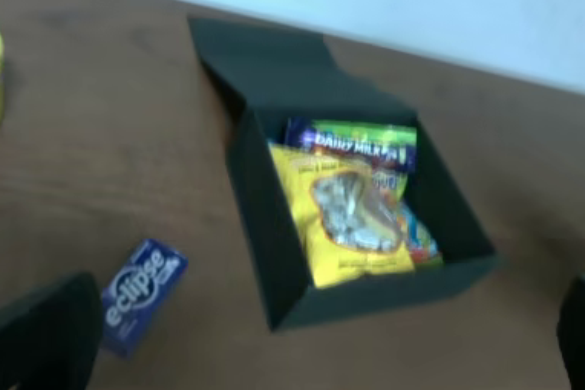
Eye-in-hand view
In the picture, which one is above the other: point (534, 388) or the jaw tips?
The jaw tips.
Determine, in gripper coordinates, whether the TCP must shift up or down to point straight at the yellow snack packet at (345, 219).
Down.
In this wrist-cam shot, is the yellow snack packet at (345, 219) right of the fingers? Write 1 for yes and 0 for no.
1
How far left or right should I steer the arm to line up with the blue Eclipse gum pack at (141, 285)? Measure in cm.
Left: 13.2 cm.
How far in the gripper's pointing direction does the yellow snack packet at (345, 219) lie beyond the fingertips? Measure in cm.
25.7 cm.
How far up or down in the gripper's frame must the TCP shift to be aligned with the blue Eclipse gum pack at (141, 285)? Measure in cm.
Down: 18.8 cm.
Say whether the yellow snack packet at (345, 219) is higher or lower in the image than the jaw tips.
Higher.
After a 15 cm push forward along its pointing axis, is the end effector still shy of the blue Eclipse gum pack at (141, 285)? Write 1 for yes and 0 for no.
1
